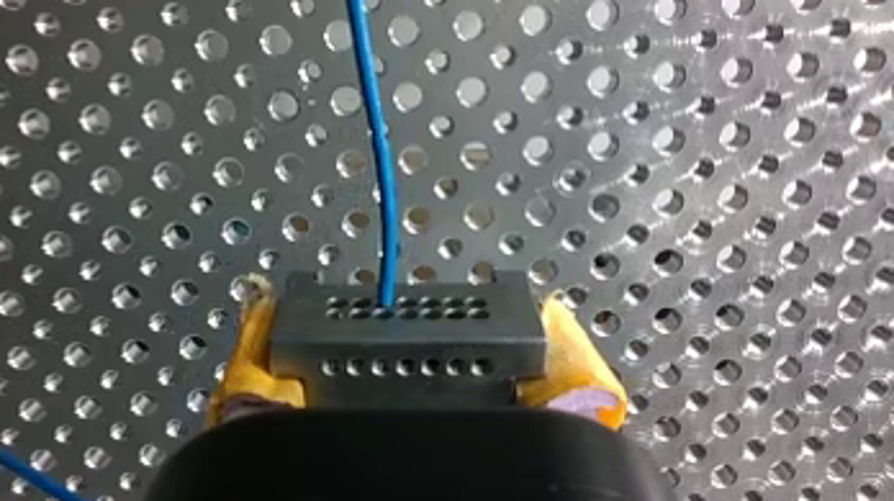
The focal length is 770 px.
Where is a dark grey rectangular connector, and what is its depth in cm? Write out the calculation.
Location: (438, 350)
Edge pixels: (271, 340), (543, 340)
Apparent size = 543 - 271 = 272 px
True size ≈ 4.1 cm
Distance = focal length * true size / apparent size = 770 * 4.1 / 272 = 11.6 cm
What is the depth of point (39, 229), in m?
0.257
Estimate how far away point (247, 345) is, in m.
0.124
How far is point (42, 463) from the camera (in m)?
0.280
